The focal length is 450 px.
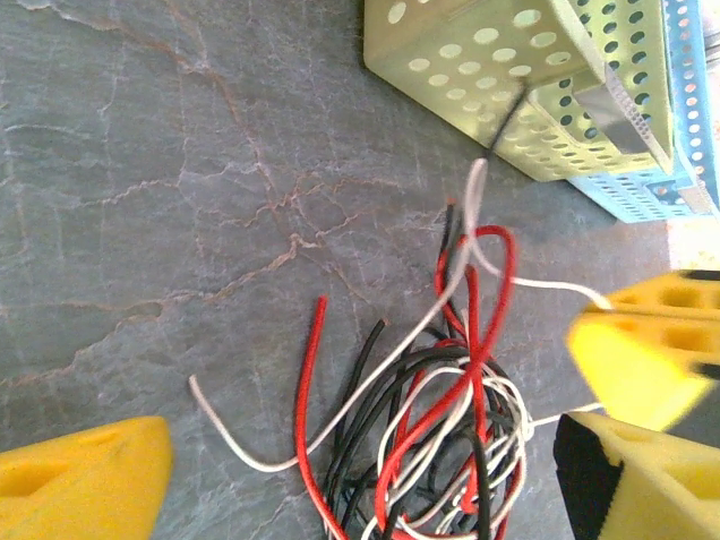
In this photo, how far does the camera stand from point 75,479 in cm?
6.6

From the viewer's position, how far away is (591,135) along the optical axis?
23.5cm

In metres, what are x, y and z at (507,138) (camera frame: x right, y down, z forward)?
(0.084, -0.075, 0.254)

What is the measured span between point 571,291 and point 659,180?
0.104m

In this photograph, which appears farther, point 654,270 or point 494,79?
point 654,270

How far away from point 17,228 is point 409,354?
0.141m

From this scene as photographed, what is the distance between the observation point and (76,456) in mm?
72

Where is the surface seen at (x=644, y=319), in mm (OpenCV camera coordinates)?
(86, 15, 135)

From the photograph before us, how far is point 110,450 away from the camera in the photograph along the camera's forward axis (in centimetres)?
7.5

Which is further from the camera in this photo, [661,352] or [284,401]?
[284,401]

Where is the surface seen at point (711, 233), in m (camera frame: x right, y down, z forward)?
(0.524, -0.054, 0.663)

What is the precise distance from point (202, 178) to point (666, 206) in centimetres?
40.8

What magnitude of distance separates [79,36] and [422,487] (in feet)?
0.652

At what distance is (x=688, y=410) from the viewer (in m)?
0.119

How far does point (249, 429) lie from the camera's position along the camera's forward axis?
144mm

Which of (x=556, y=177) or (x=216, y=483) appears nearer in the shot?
(x=216, y=483)

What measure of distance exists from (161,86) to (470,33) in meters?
0.111

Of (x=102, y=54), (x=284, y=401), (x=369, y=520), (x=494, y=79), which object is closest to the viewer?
(x=102, y=54)

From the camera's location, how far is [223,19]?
15.2 centimetres

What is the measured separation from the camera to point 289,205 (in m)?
0.164

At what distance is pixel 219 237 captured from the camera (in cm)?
14.3

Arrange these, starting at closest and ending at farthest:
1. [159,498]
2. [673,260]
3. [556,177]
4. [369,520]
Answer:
[159,498] → [369,520] → [556,177] → [673,260]

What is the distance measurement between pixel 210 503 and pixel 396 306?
0.107m
